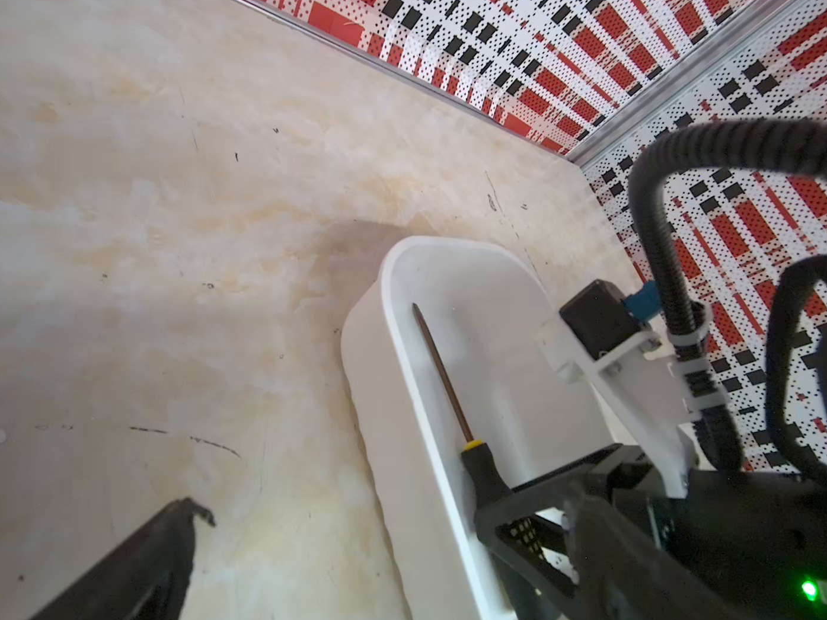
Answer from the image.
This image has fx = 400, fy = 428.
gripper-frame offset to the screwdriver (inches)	3.3 to the right, 6.0 down, 2.2 forward
